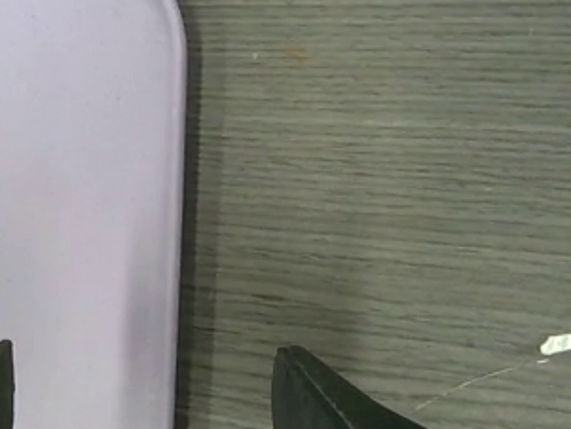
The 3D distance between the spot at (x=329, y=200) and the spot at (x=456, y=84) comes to 43 millimeters.
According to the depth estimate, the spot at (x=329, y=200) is 206 millimeters from the camera.
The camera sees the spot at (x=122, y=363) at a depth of 209 millimeters.
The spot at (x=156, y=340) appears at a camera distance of 208 millimeters.
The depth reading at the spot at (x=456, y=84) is 203 millimeters.
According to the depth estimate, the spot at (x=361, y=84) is 206 millimeters from the camera.
